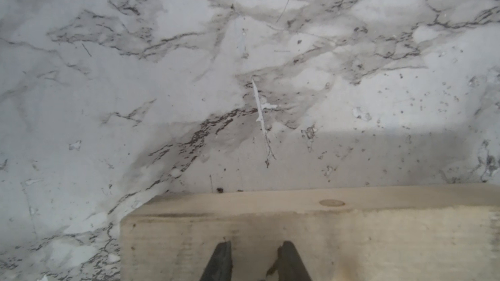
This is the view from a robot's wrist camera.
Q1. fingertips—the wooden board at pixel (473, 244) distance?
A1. 0.087 metres

